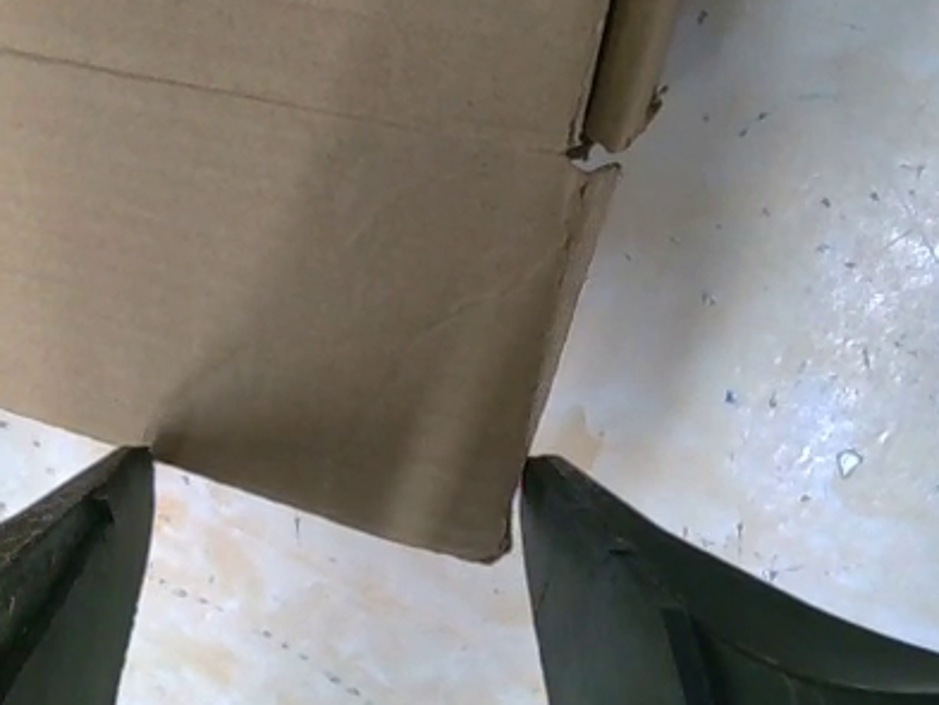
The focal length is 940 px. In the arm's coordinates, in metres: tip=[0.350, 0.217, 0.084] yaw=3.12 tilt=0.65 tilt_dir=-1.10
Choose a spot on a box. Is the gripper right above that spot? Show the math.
Box: at (139, 103)
Going straight down, the gripper lands at: (325, 476)
Offset right in the picture ≈ -0.022 m
Offset up in the picture ≈ 0.058 m
Picture right, in the arm's axes = (cos(yaw), sin(yaw)) = (cos(3.12), sin(3.12)) = (-1.000, 0.022)
Picture up, in the arm's axes = (-sin(yaw), cos(yaw)) = (-0.022, -1.000)
Move = offset right · picture right + offset up · picture up = -0.022 · (-1.000, 0.022) + 0.058 · (-0.022, -1.000) = (0.021, -0.058) m
Goal = tip + move = (0.350, 0.217) + (0.021, -0.058) = (0.371, 0.159) m
Distance to move = √(0.021² + (-0.058)²) = 0.062 m
Lined up (within 0.02 m)? 0.062 ≥ 0.02, so no
